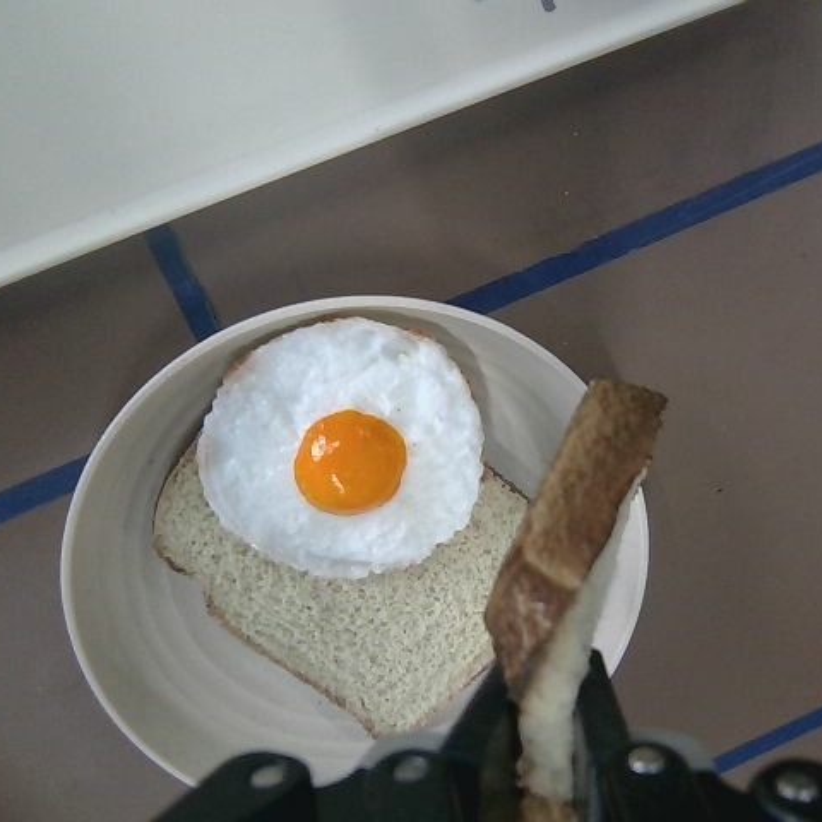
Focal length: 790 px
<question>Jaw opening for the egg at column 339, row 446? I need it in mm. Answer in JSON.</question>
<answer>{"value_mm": 92}</answer>
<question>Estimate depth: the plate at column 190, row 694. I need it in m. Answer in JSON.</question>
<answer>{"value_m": 0.29}</answer>
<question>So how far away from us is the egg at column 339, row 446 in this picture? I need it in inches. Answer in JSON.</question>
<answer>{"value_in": 10}</answer>
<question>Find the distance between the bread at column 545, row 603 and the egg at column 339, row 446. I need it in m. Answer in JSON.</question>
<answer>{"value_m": 0.12}</answer>
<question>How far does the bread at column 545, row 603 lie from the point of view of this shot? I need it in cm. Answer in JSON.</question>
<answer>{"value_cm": 14}</answer>
